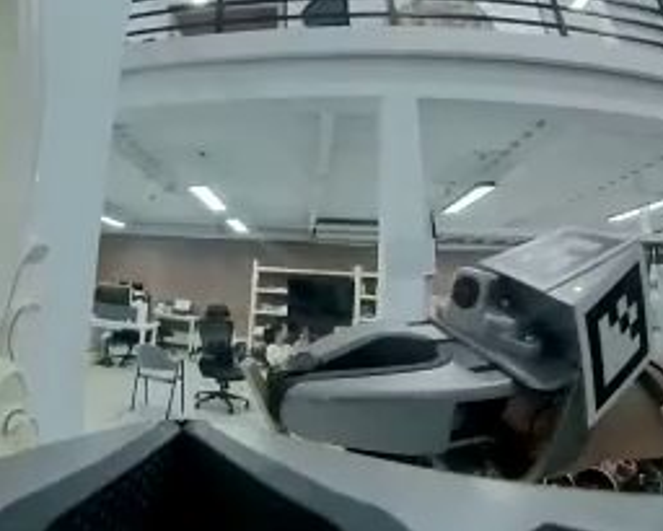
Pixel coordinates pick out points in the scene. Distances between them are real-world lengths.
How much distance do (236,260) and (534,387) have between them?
216.04 inches

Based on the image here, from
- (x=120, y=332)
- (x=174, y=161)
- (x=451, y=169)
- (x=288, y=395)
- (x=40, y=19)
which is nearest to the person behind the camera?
(x=288, y=395)

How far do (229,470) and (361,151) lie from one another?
3.746 metres

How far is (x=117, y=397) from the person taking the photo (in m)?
3.719

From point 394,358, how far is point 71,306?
15.81 inches

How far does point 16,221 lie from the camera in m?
0.265

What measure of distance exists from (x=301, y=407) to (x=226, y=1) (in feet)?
10.875

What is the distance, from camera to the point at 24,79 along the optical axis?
250mm

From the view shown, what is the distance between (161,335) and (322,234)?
8.789 feet

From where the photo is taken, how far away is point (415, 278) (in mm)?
2400

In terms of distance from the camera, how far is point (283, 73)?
2.398m

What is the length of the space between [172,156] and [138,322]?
256.0cm

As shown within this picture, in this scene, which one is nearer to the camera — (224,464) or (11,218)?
(224,464)

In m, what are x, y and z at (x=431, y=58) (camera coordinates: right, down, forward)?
(0.725, -1.328, 2.503)

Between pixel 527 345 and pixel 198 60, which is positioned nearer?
pixel 527 345

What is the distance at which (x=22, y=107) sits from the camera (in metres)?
0.255

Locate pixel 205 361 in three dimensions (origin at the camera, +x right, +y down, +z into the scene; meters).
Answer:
(-1.405, 1.153, 4.402)

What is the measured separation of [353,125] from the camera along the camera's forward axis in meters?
3.130

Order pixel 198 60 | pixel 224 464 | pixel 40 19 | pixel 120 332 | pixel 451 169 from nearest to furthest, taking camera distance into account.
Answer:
pixel 224 464 → pixel 40 19 → pixel 198 60 → pixel 451 169 → pixel 120 332

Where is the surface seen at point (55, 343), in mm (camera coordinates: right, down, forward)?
(-304, 99, 369)

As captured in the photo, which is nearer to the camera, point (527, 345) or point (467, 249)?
point (527, 345)

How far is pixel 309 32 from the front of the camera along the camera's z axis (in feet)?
7.860

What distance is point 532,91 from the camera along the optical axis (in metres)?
2.594
